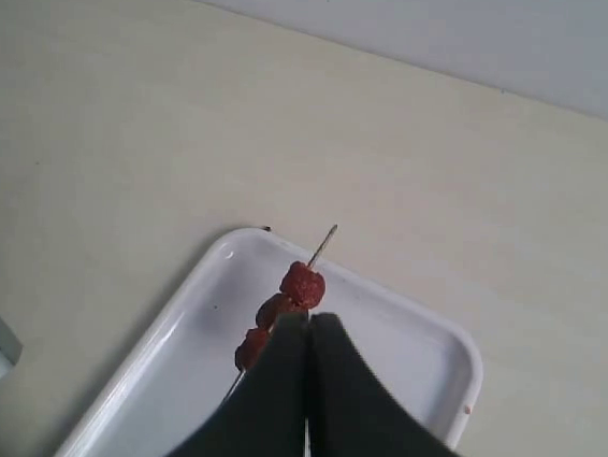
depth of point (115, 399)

Around 335mm.

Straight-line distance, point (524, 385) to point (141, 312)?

approx 248mm

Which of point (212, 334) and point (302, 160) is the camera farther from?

Point (302, 160) lies farther out.

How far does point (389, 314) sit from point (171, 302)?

Somewhere around 145mm.

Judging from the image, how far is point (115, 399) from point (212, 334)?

Around 68mm, point to point.

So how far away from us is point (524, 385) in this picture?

Point (524, 385) sits about 311mm away.

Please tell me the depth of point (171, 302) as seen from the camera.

Close to 360mm.

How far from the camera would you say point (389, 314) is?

Its depth is about 340mm.

